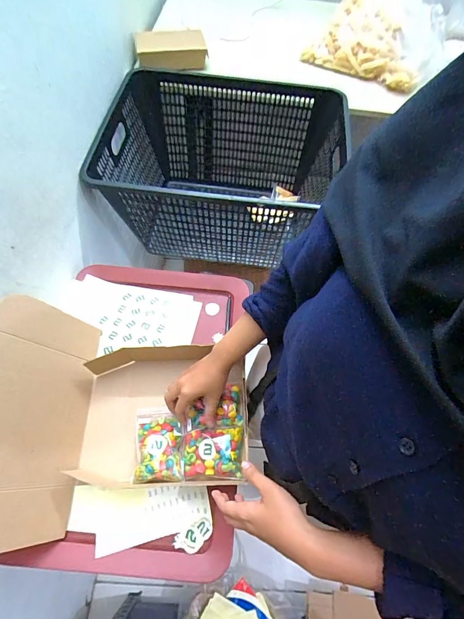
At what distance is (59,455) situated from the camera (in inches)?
19.35

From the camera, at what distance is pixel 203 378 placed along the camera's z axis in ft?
1.574

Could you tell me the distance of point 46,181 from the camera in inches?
21.38

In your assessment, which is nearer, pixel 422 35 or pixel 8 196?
pixel 8 196

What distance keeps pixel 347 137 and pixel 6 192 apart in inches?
32.07

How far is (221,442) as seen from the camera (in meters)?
0.503

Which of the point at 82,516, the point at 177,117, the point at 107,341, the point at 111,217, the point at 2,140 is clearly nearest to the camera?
the point at 2,140

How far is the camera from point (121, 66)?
86.1 centimetres

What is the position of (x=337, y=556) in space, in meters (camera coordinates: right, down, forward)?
(0.099, 0.232, 0.292)

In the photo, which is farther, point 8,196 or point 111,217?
point 111,217

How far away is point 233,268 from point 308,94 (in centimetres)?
51.3

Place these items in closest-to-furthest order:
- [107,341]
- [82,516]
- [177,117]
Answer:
[82,516]
[107,341]
[177,117]

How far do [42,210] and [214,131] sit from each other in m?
0.632

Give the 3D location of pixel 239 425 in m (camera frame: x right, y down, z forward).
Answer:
(0.013, 0.195, 0.523)

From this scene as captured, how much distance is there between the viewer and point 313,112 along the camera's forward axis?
88.0cm

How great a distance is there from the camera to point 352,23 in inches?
33.62

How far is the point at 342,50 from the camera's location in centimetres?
86.2

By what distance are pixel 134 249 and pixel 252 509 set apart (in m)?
0.809

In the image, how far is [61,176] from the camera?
0.595 m

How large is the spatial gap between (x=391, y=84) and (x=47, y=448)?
3.981ft

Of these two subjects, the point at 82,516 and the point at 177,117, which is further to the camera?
the point at 177,117

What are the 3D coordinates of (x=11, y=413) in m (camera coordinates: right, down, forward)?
(-0.312, 0.148, 0.439)

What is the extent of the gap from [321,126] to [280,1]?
1.593 ft
